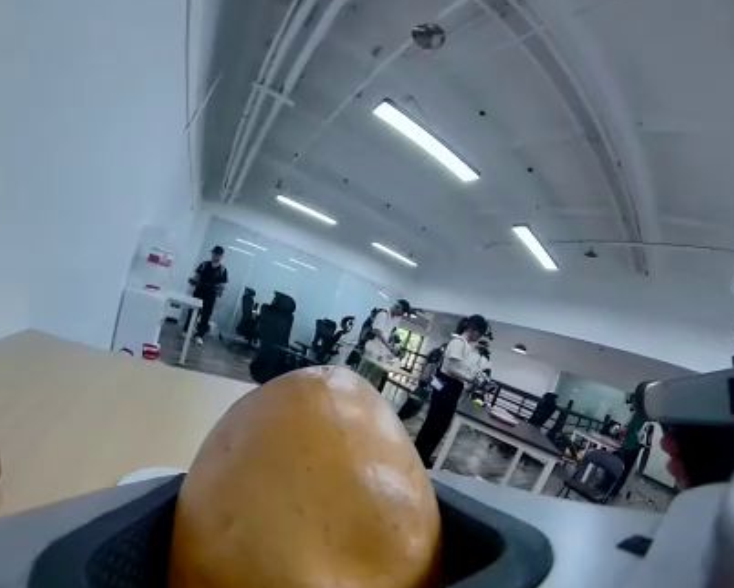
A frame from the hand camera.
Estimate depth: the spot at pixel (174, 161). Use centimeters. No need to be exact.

I'd estimate 167 cm.

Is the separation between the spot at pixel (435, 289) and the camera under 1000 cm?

yep

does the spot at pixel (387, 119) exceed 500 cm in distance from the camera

nope

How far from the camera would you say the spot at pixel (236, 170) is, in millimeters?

The camera is 3682 mm from the spot at pixel (236, 170).

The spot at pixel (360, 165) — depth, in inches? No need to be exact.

It's about 173 in away.

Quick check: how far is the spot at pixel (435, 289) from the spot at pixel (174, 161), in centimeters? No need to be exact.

Roughly 531 cm.

